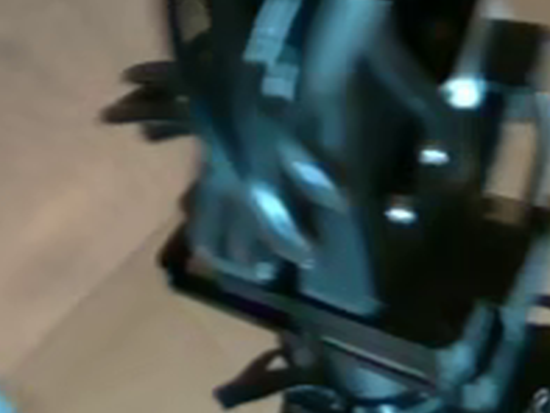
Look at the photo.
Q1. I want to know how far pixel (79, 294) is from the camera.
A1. ~37.7 inches

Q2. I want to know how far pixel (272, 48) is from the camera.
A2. ~5.5 inches

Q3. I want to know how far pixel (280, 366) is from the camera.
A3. ~11.5 inches

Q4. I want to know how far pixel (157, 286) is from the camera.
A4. ~39.1 inches

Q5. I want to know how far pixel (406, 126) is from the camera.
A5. ~9.4 inches

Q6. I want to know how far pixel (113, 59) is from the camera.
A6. ~19.5 inches

